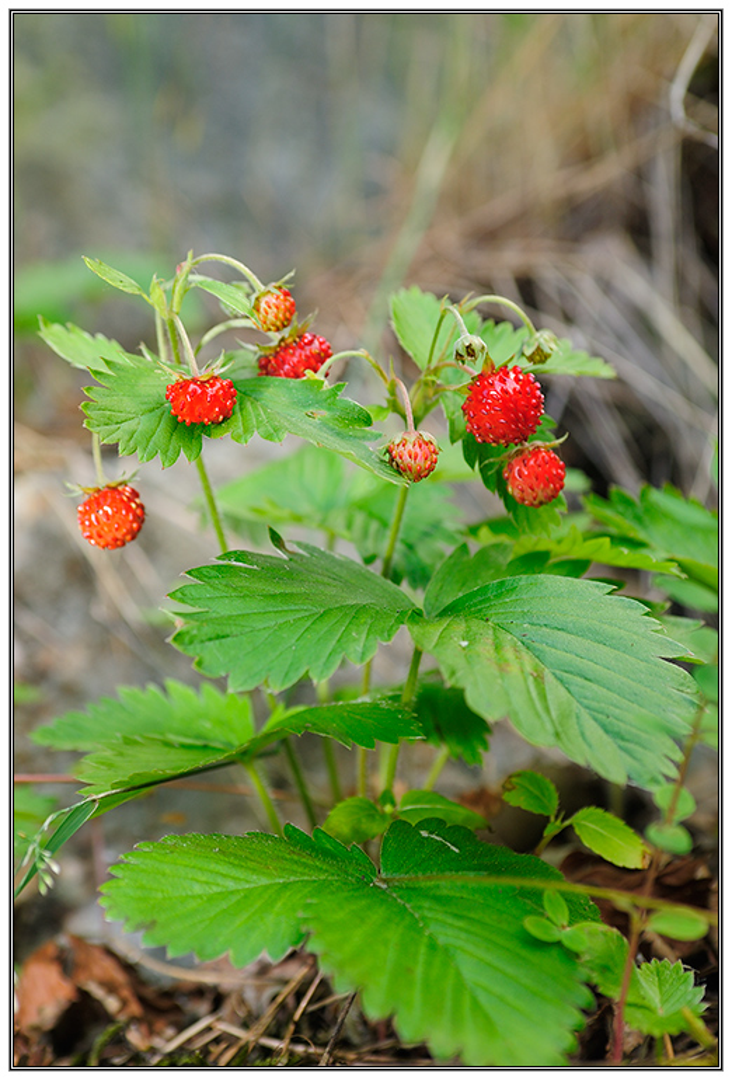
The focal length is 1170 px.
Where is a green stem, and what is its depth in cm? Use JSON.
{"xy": [211, 502], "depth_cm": 20.2}
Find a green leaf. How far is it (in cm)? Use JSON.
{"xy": [363, 922], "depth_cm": 16.4}
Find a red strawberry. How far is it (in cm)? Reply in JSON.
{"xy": [504, 406], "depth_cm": 18.3}
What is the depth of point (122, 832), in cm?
27.4
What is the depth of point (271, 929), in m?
0.17
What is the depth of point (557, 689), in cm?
16.8
